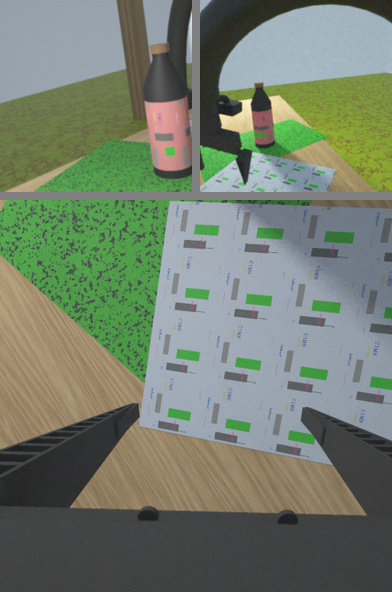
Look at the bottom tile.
- Relative to point column 237, row 333, how far back does point column 102, row 340 sit?
- about 3.6 centimeters
- What's the length of the vector from point column 277, row 383 to point column 237, row 333?
- about 5.7 centimeters
- In this image, is point column 277, row 383 over 41 centimeters away from the camera? Answer yes or no.
- no
